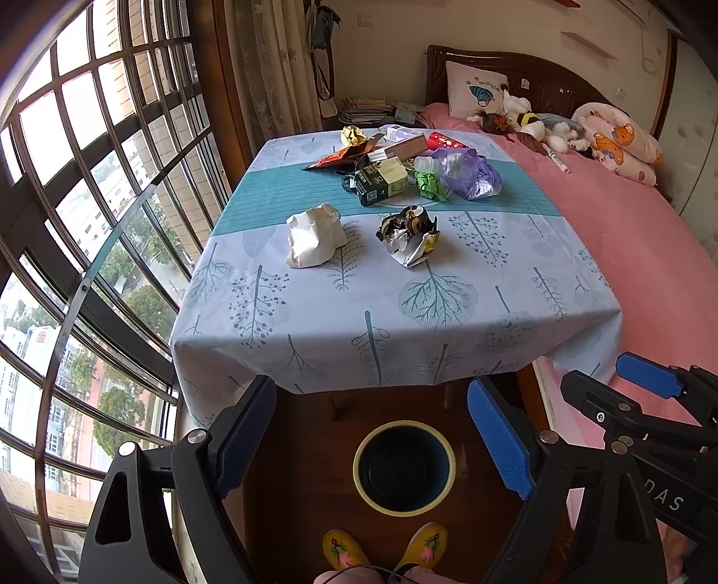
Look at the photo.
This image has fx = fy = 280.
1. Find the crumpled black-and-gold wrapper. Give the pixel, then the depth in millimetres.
x=408, y=234, 333 millimetres
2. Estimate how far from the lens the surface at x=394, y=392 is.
around 924 millimetres
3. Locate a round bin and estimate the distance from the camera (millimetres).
x=404, y=467, 759 millimetres
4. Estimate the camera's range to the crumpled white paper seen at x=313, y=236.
around 329 millimetres
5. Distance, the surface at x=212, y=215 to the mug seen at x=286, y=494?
not in view
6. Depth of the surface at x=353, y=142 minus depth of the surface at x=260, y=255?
around 186 millimetres
